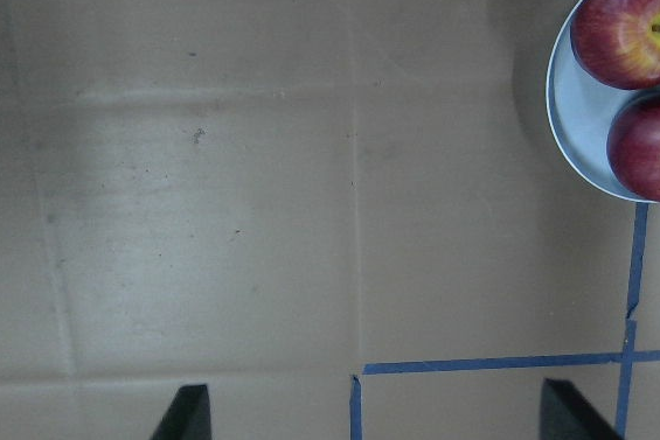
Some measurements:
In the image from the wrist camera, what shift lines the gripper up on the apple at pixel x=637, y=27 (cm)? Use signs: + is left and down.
[-17, -15]
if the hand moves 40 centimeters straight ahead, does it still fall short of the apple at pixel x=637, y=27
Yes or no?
No.
